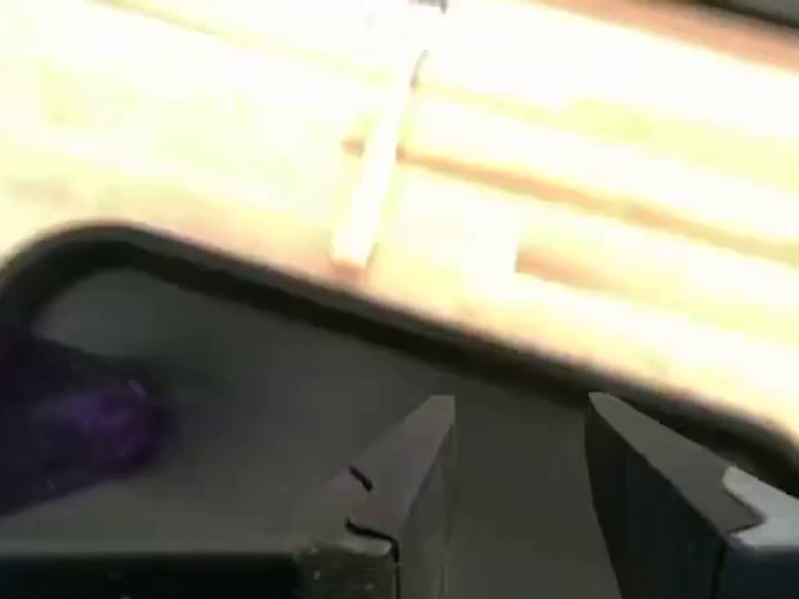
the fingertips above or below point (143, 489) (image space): Above
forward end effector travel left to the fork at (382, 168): 23.5 cm
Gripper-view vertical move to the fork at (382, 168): Up
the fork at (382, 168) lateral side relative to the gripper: Left
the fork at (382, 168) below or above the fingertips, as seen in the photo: Above
